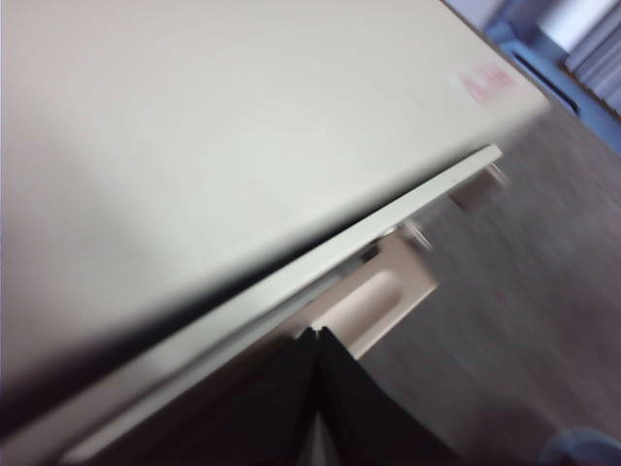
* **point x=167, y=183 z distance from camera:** 11.5 cm
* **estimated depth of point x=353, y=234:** 12.2 cm
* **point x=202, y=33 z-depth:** 15.1 cm
